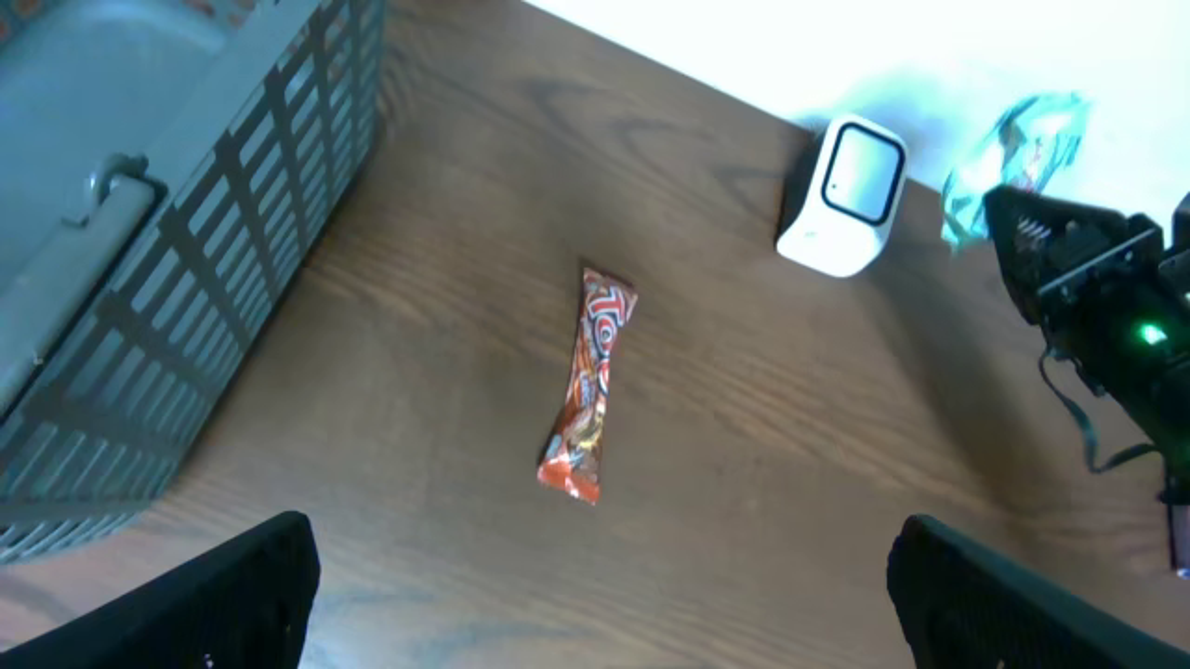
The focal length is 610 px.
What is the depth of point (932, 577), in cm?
8.4
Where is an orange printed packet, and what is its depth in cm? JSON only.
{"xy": [568, 471], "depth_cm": 45.3}
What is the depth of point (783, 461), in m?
0.519
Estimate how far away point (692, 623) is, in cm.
45.6
